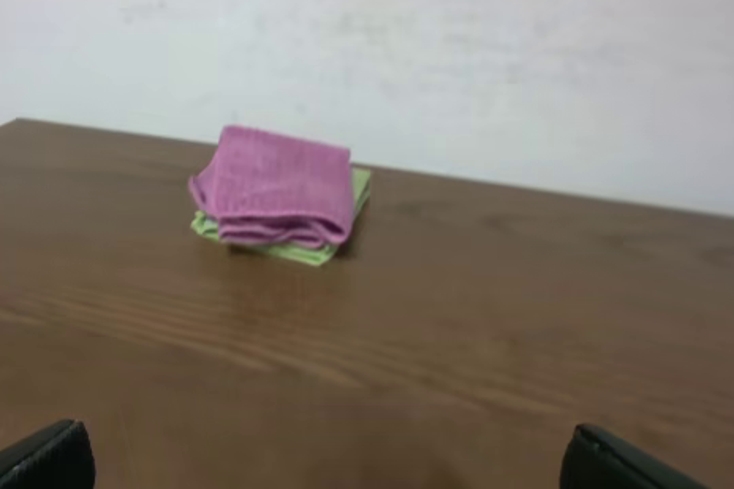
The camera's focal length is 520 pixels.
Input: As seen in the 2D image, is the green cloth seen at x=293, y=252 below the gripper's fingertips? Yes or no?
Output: No.
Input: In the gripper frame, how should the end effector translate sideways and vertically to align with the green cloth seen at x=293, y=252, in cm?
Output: Left: 2.6 centimeters; down: 10.6 centimeters.
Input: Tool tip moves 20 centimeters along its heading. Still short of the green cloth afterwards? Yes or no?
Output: Yes.
